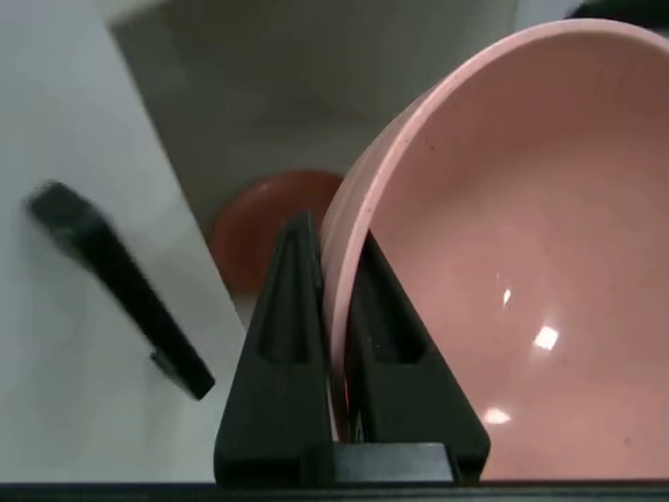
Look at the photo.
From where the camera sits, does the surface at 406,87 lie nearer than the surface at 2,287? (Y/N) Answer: N
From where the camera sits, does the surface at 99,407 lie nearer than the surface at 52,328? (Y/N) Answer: N
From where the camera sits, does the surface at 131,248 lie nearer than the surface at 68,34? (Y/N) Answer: N
